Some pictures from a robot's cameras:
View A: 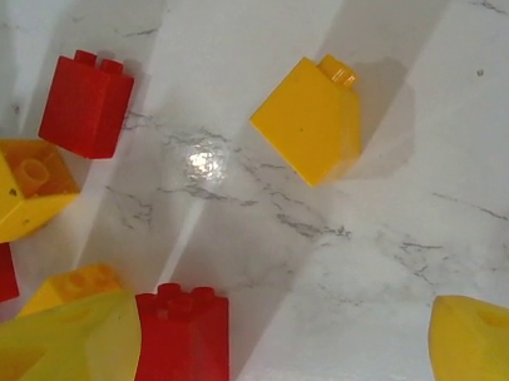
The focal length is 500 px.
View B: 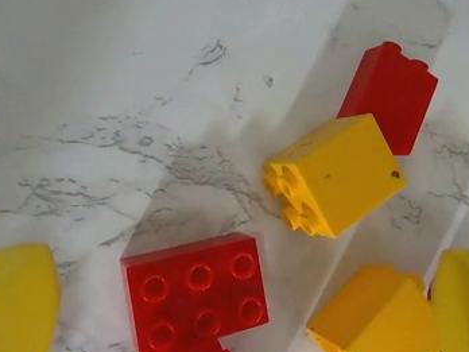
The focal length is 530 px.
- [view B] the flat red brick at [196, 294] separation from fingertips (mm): 95
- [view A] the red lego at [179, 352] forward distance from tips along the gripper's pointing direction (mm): 54
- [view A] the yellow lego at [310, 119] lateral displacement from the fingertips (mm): right: 8
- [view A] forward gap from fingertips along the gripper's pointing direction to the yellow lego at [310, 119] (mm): 75
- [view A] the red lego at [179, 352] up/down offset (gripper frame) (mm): down: 71
